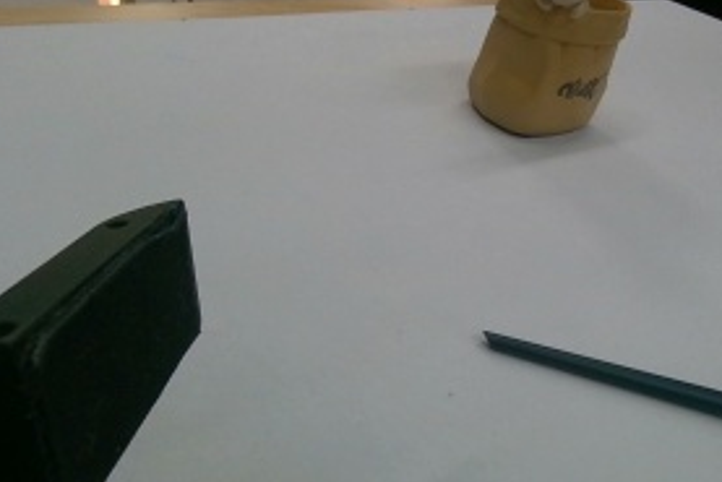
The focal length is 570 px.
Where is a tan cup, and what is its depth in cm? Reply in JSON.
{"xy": [538, 84], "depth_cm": 31.8}
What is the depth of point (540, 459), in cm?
16.9
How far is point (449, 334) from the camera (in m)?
0.203
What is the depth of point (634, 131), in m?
0.374
